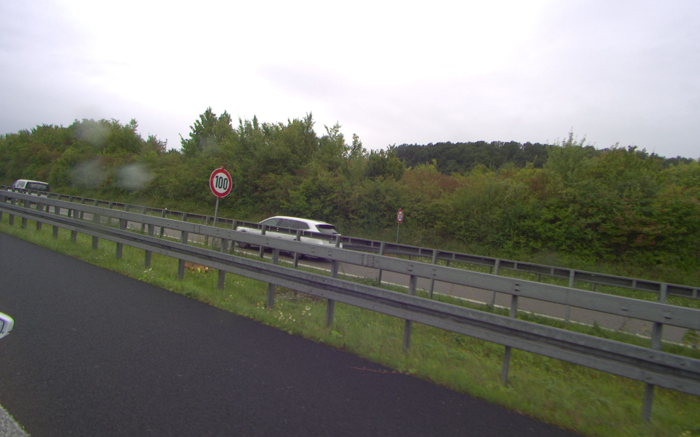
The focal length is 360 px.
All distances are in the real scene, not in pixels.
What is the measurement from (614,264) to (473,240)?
6881 millimetres

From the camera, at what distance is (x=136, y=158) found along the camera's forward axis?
45.9 metres

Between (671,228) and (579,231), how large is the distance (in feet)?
11.4

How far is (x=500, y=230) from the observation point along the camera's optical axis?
20.2 meters

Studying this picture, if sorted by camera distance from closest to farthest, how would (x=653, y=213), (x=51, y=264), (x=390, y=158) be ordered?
(x=51, y=264)
(x=653, y=213)
(x=390, y=158)

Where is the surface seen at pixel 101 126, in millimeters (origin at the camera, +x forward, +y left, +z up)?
(67779, 47048, 18534)

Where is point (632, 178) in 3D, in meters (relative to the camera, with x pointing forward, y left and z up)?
(18.96, -14.82, 2.53)

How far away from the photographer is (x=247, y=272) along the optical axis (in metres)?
6.15

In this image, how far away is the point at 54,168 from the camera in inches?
2096

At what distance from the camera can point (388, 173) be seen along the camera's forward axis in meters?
28.6

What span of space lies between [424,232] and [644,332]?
16.7m

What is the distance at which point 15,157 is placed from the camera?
62.9 meters

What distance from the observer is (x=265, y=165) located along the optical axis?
33754 mm

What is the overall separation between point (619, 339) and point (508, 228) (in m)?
14.5

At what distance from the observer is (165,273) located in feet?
26.6

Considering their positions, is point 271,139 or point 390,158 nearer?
point 390,158

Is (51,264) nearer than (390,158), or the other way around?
(51,264)

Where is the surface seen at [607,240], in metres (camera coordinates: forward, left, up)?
(17.92, -12.74, -0.58)

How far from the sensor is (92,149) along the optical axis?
52.7 metres

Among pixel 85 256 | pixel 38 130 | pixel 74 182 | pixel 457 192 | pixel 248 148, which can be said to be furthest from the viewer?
pixel 38 130

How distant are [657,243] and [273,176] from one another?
25463 mm

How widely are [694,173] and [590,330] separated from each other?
1974cm

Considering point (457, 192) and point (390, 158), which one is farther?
point (390, 158)
